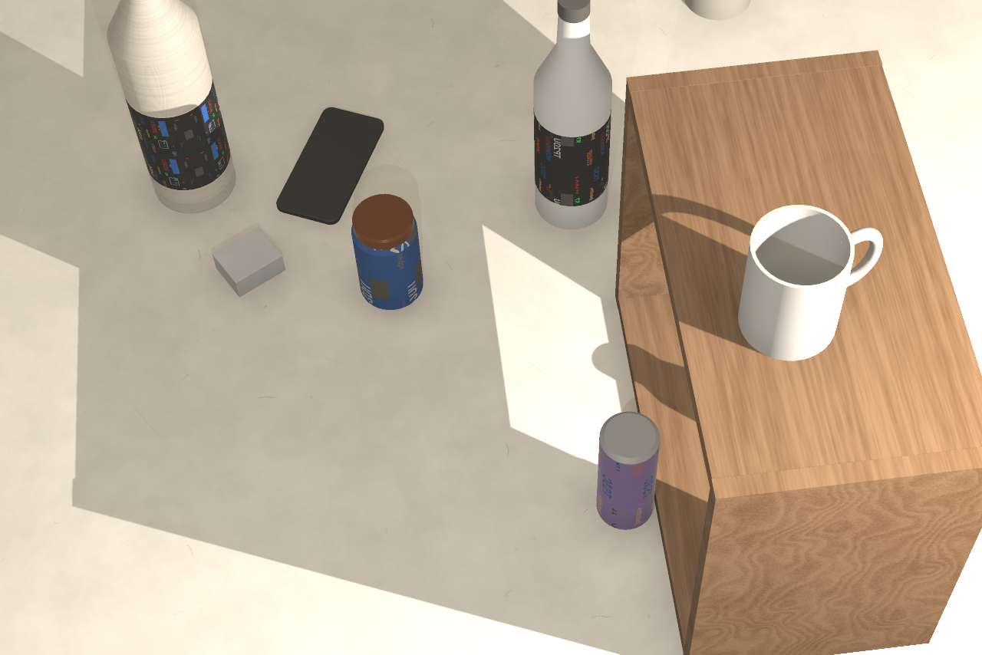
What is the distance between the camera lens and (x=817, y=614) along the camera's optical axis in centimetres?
144.6

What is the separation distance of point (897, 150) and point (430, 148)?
1.956 feet

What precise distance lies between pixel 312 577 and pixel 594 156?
0.495 metres

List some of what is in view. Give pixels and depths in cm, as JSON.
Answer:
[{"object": "phone", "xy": [330, 166], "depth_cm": 183.8}, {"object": "can", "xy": [627, 469], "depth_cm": 149.9}]

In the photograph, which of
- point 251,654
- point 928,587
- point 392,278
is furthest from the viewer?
point 392,278

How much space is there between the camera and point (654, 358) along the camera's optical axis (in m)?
1.683

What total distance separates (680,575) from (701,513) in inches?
2.62

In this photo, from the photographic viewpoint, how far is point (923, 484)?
1265 mm

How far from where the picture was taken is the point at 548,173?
1.728 metres

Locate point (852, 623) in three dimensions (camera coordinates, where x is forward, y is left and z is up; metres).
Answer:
(1.472, -0.309, -0.253)

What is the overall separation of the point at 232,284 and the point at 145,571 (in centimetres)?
31.9

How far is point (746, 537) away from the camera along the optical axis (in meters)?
1.305

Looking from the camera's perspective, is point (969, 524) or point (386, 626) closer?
point (969, 524)

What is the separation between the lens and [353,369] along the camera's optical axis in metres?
1.706

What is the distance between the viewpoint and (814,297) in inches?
48.78

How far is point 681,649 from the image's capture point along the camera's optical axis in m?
1.534

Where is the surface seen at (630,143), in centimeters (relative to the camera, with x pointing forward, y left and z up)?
(151.8, -12.3, 16.3)

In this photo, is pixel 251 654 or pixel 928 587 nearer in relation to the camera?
pixel 928 587
